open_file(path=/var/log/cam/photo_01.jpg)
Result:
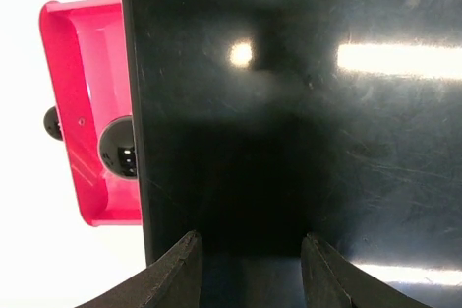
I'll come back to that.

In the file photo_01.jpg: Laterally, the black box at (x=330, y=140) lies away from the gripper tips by 2.9 centimetres to the right.
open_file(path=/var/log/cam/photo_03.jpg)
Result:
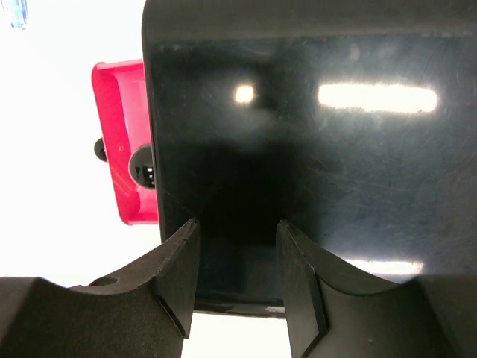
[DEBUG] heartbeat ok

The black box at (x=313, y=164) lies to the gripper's right.
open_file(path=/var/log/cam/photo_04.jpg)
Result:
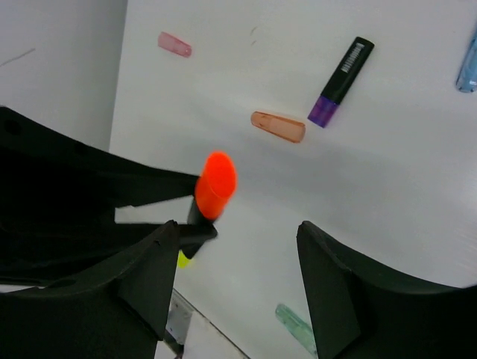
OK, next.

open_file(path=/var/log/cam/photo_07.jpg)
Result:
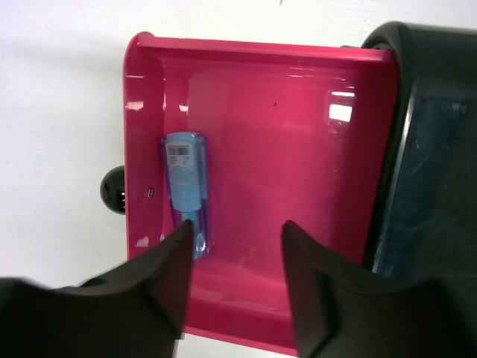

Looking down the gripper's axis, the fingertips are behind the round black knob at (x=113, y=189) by 3.4 centimetres.
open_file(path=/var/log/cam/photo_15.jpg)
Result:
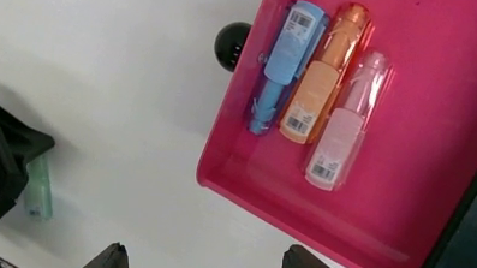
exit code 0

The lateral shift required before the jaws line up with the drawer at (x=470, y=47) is 14.0 centimetres to the right.
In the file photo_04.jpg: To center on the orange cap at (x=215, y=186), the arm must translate left.
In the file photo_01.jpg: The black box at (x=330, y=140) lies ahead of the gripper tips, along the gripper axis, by 2.1 centimetres.
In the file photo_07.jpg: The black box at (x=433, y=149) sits 11.6 centimetres from the camera.
